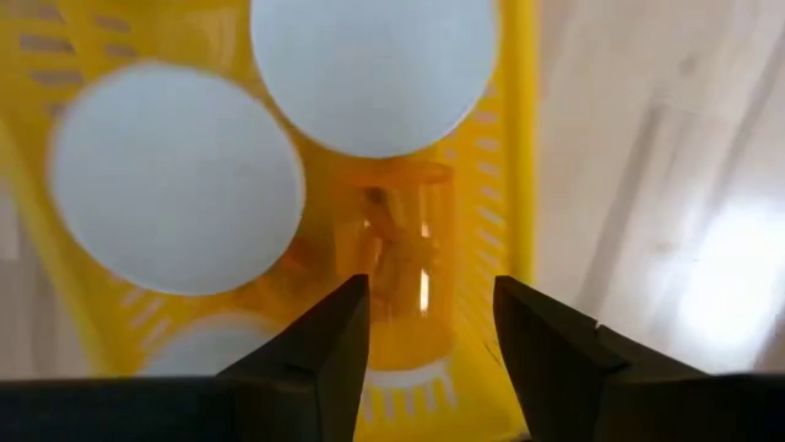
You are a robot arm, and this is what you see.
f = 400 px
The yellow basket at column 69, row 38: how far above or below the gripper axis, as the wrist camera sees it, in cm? Up: 6.6 cm.
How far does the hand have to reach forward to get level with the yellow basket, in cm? Roughly 3.6 cm.
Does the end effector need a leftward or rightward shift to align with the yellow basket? Left.
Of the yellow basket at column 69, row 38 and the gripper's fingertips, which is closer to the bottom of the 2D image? The gripper's fingertips.
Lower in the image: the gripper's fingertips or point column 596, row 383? Point column 596, row 383.
